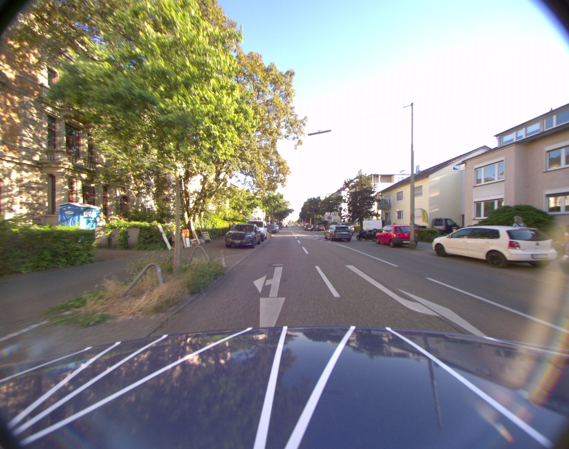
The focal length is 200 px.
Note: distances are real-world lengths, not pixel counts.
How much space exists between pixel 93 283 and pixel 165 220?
18.7 metres

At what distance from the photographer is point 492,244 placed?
23.4 feet

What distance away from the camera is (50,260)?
6034 millimetres

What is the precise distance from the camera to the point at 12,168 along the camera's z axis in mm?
10492

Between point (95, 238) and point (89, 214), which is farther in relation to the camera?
point (89, 214)

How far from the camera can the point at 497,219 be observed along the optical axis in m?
14.5

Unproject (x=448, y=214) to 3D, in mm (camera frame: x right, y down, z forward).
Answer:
(21180, -1623, 26048)

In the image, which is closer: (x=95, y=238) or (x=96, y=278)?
(x=96, y=278)

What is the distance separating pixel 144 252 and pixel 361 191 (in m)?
31.5

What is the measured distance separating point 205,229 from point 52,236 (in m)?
10.3

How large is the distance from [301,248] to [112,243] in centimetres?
1077

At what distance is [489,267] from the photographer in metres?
7.43

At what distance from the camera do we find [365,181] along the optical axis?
113ft

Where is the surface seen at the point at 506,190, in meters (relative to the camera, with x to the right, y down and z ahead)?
(17.69, -2.93, 15.97)

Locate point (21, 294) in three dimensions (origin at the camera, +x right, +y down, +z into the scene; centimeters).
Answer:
(-607, 155, 459)

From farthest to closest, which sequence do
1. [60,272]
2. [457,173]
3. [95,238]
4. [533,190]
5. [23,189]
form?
[457,173]
[533,190]
[23,189]
[95,238]
[60,272]

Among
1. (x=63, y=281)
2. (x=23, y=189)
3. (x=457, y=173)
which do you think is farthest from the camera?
(x=457, y=173)

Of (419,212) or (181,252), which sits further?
(419,212)

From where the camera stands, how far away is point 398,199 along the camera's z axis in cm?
3385

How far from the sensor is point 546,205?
47.3 feet

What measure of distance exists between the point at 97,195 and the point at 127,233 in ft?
19.6

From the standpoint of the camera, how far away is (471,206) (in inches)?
750

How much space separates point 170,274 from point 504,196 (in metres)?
23.8
